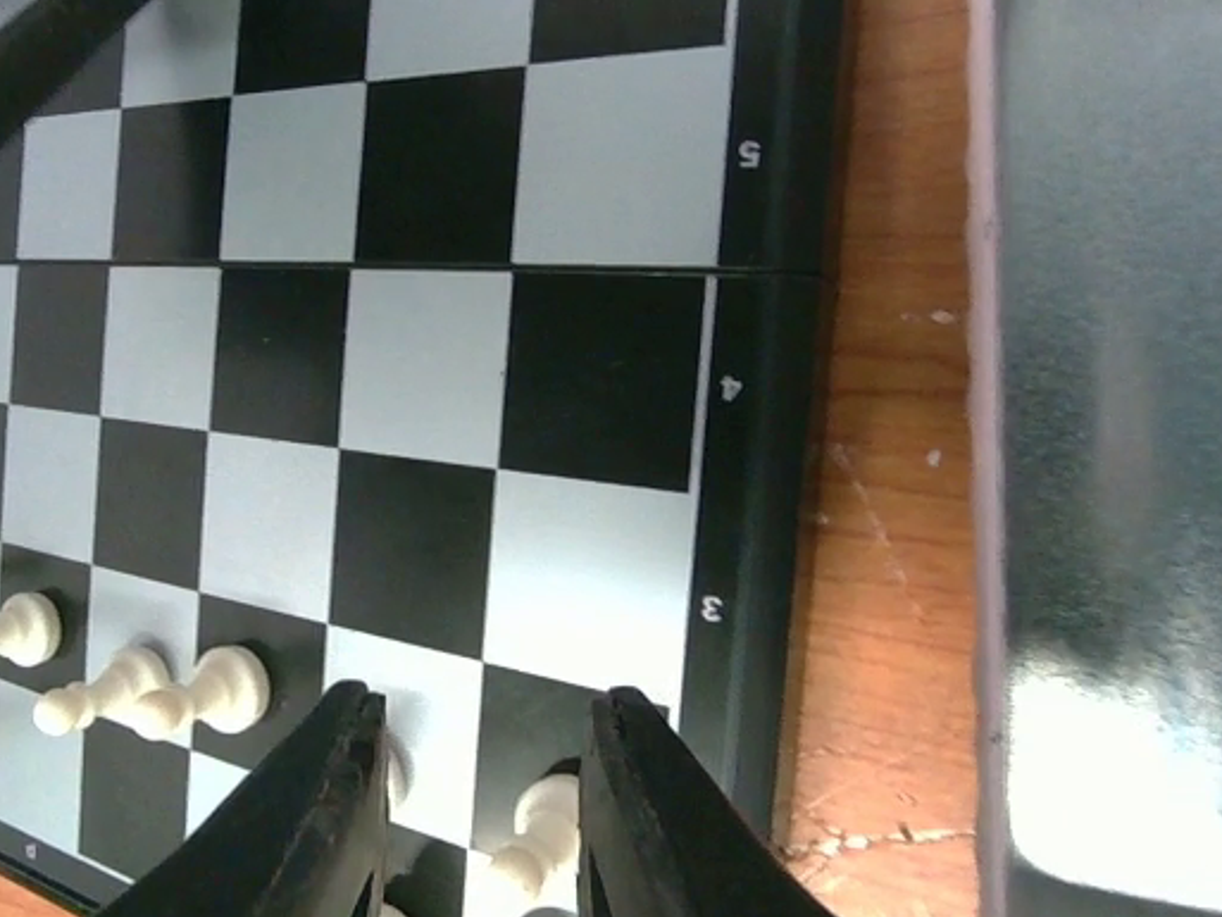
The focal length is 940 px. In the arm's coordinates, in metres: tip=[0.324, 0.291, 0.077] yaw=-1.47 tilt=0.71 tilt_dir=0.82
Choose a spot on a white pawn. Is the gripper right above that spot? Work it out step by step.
White pawn: pixel (22, 634)
Going straight down, the gripper lands at: (657, 632)
Offset right in the image ~ -0.136 m
Offset up in the image ~ -0.012 m
Image right, in the arm's axes = (cos(yaw), sin(yaw)) = (cos(-1.47), sin(-1.47)) = (0.101, -0.995)
Image up, in the arm's axes = (-sin(yaw), cos(yaw)) = (0.995, 0.101)
Move = offset right * image right + offset up * image up = -0.136 * (0.101, -0.995) + (-0.012) * (0.995, 0.101) = (-0.026, 0.134) m
Goal = tip + move = (0.324, 0.291) + (-0.026, 0.134) = (0.298, 0.425) m
Length of the move = sqrt((-0.026)**2 + 0.134**2) = 0.136 m
Lined up (within 0.02 m)? 0.136 >= 0.02, so no
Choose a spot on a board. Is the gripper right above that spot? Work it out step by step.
Board: pixel (368, 339)
Going straight down, the gripper lands at: (657, 632)
Offset right in the image ~ -0.052 m
Offset up in the image ~ 0.046 m
Image right, in the arm's axes = (cos(yaw), sin(yaw)) = (cos(-1.47), sin(-1.47)) = (0.101, -0.995)
Image up, in the arm's axes = (-sin(yaw), cos(yaw)) = (0.995, 0.101)
Move = offset right * image right + offset up * image up = -0.052 * (0.101, -0.995) + 0.046 * (0.995, 0.101) = (0.041, 0.056) m
Goal = tip + move = (0.324, 0.291) + (0.041, 0.056) = (0.365, 0.347) m
Length of the move = sqrt(0.041**2 + 0.056**2) = 0.069 m
Lined up (within 0.02 m)? 0.069 >= 0.02, so no
